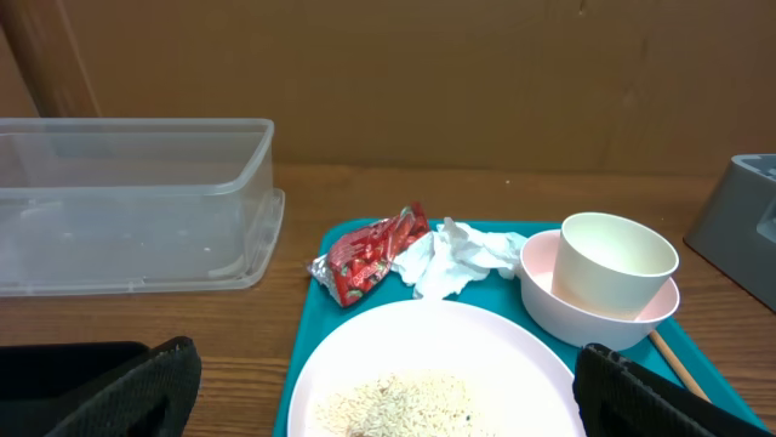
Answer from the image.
the on-screen vertical direction for getting the plate located at x=445, y=335 to the white napkin located at x=451, y=259 is up
To line up with the white napkin located at x=451, y=259, the gripper should sidestep right.
Relative to the plate located at x=445, y=335, the gripper is on the left.
